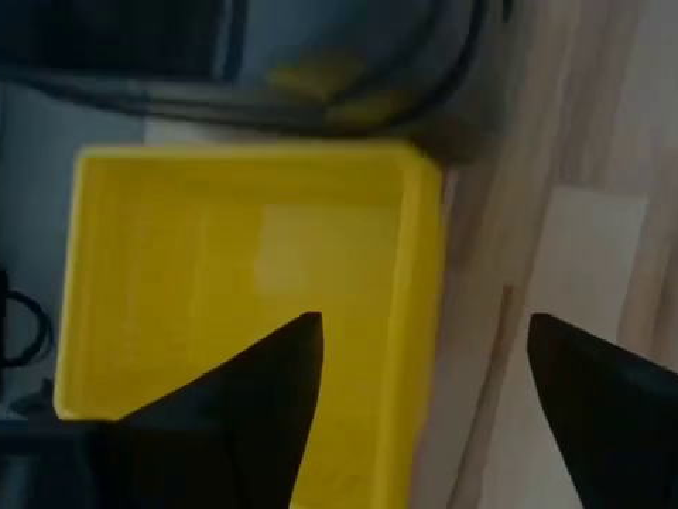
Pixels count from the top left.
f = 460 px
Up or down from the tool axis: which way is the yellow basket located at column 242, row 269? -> Down
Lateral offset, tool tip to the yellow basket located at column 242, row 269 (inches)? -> Left 3.6in
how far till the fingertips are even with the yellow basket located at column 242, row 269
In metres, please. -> 0.133m
